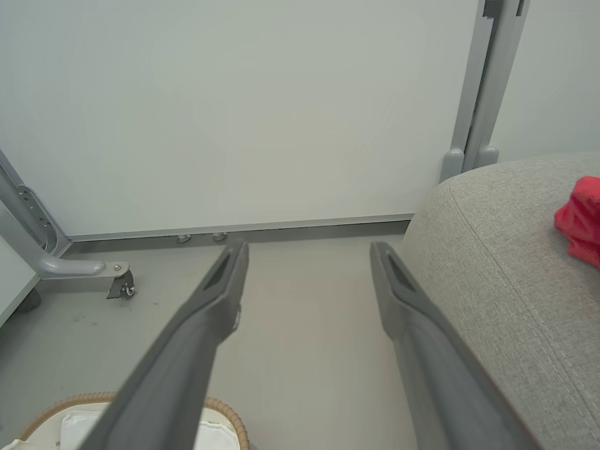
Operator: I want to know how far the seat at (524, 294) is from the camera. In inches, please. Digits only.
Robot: 9
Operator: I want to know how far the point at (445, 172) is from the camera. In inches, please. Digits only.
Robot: 26
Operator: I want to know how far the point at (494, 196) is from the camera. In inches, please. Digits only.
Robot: 13
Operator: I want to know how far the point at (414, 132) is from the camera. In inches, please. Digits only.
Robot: 24
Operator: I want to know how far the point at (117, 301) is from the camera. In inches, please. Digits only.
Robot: 28
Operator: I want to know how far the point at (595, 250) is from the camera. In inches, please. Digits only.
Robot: 9
